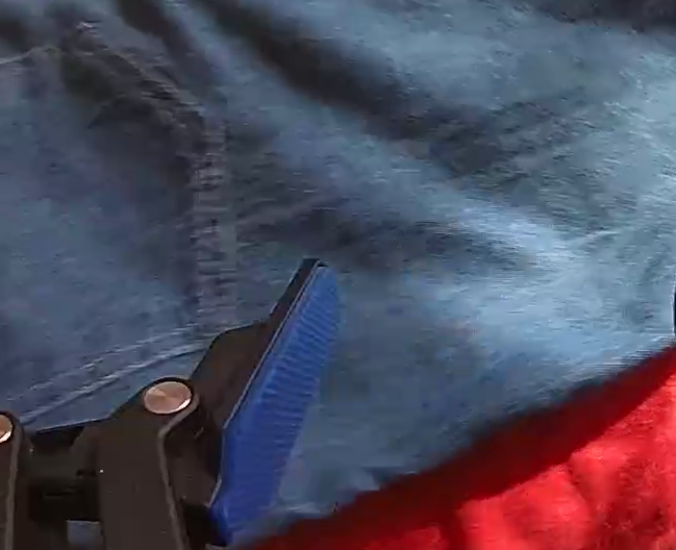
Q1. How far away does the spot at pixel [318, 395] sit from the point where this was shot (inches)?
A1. 6 inches.

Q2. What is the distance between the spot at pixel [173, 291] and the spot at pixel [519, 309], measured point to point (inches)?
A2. Estimated: 3 inches.

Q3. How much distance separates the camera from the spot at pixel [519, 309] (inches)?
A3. Maybe 6 inches.

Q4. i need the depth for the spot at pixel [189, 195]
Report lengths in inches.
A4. The depth is 6 inches.

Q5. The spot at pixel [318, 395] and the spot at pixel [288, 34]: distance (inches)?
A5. I get 4 inches.

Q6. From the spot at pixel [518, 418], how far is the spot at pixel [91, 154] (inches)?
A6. It comes to 5 inches.

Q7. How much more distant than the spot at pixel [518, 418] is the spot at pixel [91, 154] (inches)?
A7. Estimated 1 inch.

